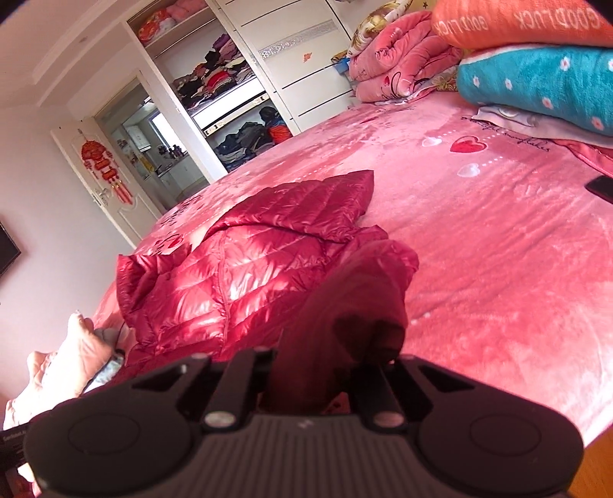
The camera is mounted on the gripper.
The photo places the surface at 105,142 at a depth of 7.5 ft.
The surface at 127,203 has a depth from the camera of 7.8 ft.
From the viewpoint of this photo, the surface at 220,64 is 6.5 ft away.
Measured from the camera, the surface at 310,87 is 6.8 ft away.
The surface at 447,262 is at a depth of 1.0 ft.
